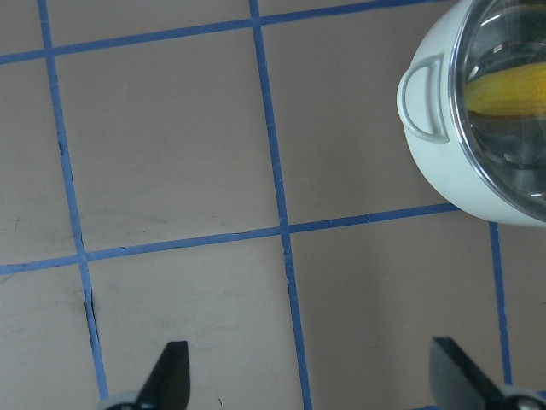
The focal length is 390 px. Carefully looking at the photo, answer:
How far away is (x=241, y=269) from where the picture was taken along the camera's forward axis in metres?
0.461

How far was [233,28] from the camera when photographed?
44.7 centimetres

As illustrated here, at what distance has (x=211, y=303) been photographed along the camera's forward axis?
1.520 ft

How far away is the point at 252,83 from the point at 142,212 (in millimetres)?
195

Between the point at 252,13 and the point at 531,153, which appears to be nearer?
the point at 531,153

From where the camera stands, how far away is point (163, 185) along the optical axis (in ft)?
1.499

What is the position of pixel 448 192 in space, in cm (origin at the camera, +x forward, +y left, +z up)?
(39.9, -17.4, 1.2)

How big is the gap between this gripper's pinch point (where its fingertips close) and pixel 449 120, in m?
0.243

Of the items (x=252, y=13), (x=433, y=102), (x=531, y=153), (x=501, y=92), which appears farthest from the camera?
(x=252, y=13)

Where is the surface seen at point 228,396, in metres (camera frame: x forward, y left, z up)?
(0.469, 0.058, -0.229)

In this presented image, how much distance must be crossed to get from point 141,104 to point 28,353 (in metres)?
0.325

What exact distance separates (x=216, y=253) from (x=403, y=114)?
10.08 inches

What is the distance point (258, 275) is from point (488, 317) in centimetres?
27.4

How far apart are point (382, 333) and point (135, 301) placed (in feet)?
0.962

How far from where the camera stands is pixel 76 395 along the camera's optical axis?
0.471m

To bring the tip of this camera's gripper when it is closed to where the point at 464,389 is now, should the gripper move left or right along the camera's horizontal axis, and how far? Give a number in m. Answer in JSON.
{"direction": "right", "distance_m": 0.044}

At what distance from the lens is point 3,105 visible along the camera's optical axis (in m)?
0.453

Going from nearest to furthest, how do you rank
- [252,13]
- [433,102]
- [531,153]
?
[433,102], [531,153], [252,13]

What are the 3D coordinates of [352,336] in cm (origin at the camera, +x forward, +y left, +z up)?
(46.4, -8.9, -15.5)

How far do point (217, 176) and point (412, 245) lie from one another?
9.45 inches

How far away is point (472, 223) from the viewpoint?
456 mm

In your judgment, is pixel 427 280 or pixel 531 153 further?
pixel 427 280

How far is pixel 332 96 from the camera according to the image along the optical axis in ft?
1.476

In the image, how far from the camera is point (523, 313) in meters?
0.461

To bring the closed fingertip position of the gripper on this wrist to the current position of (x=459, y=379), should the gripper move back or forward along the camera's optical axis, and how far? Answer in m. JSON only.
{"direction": "back", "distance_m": 0.039}

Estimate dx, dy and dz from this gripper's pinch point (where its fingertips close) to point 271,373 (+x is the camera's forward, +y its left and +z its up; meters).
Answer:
(0.307, 0.018, -0.142)
